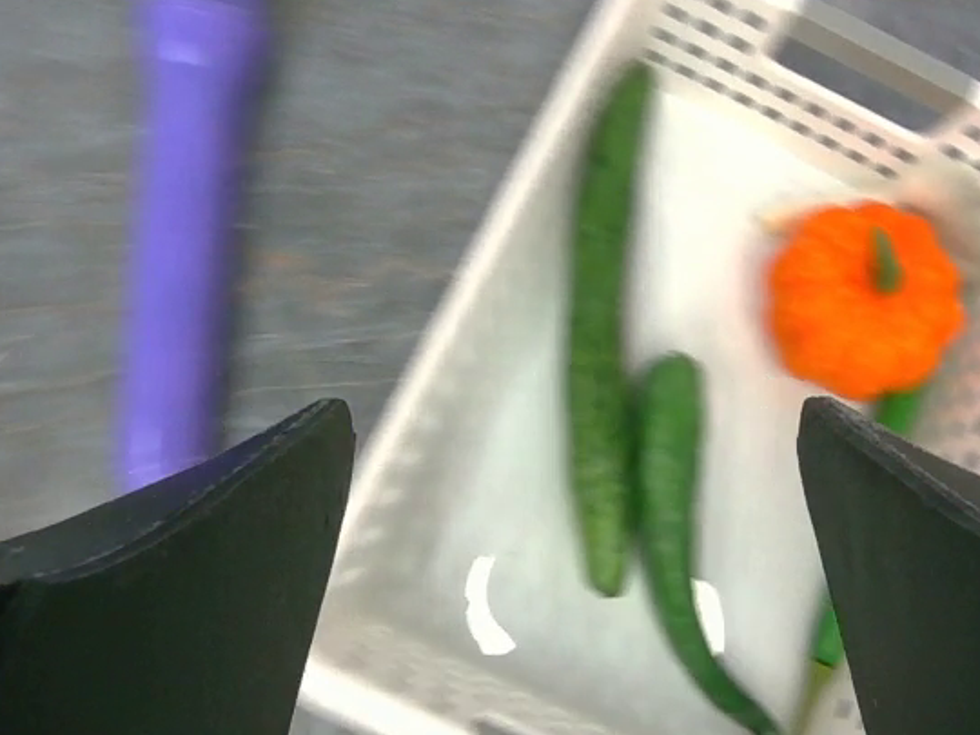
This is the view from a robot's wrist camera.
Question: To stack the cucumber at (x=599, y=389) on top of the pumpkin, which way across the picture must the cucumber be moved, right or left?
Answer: right

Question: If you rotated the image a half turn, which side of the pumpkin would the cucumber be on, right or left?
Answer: right

